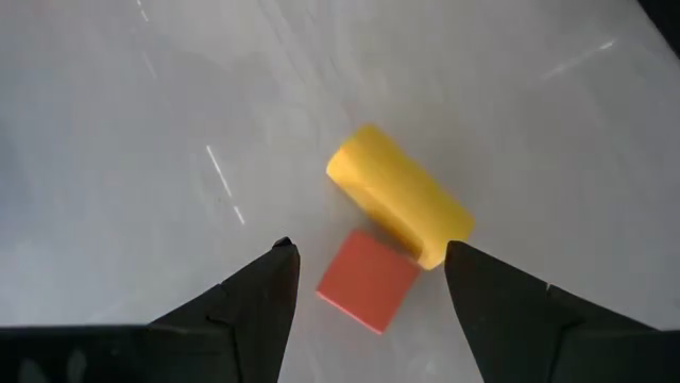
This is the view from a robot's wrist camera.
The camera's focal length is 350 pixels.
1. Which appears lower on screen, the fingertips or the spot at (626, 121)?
The fingertips
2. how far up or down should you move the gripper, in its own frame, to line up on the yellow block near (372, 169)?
0.021 m up
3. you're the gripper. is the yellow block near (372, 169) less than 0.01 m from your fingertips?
No
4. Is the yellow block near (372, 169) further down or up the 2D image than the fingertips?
Up
